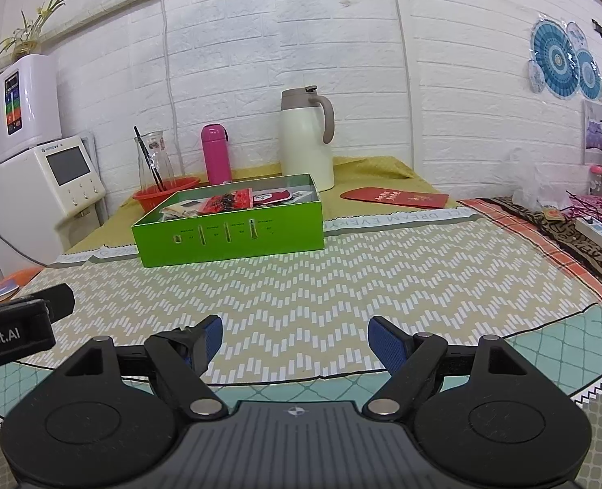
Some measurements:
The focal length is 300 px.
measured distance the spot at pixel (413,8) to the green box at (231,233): 82.4 centimeters
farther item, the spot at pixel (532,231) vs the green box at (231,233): The spot at pixel (532,231)
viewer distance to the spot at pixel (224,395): 20.6 centimeters
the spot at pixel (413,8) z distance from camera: 63.4 centimeters
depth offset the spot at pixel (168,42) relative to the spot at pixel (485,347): 58.1 centimeters
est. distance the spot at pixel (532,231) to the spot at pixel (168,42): 106.5 centimeters
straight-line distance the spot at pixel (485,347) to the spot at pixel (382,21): 89.5 centimeters
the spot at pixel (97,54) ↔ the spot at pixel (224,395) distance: 100.2 centimeters
